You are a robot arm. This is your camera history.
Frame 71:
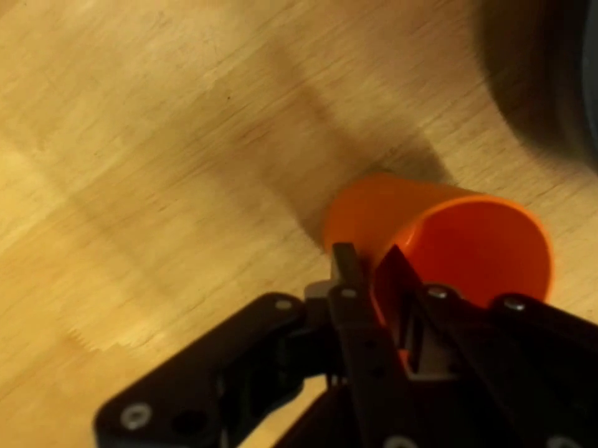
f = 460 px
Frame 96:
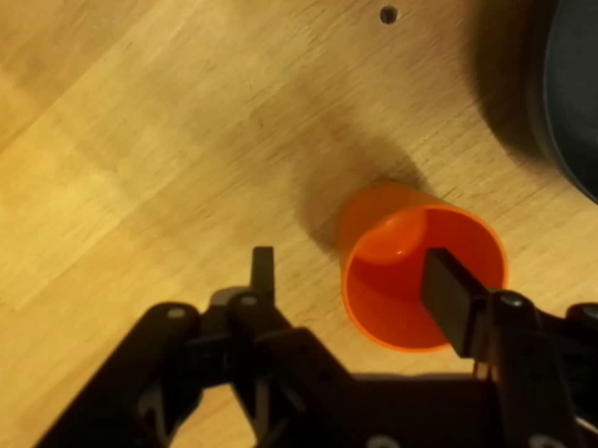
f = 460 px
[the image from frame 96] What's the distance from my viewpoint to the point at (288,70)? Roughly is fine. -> Approx. 26 centimeters
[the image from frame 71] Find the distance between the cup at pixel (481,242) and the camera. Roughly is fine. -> Approx. 20 centimeters
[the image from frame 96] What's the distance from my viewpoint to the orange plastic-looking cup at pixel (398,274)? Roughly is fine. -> Approx. 29 centimeters
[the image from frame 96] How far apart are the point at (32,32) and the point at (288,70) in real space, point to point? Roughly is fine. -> Approx. 14 centimeters
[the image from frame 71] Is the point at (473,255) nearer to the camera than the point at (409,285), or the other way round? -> The point at (409,285)
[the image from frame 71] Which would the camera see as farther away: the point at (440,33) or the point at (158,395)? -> The point at (440,33)
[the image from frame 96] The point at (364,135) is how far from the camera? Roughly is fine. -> Approx. 28 centimeters
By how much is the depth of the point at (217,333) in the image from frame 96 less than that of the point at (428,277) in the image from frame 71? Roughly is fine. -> 12 centimeters
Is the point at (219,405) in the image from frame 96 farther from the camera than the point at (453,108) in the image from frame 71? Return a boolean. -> True
